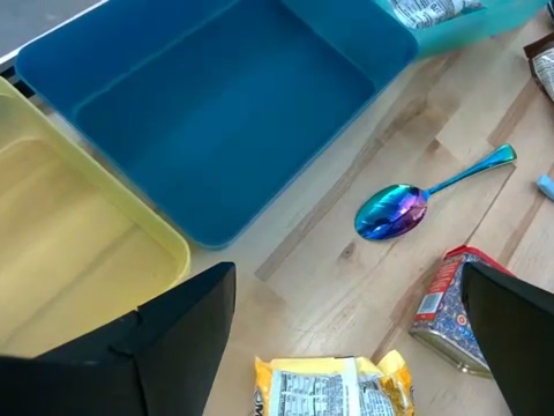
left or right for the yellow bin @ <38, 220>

left

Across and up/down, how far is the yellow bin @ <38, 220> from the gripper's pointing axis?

left: 21.4cm, down: 4.3cm

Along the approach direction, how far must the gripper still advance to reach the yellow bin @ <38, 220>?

15.5cm

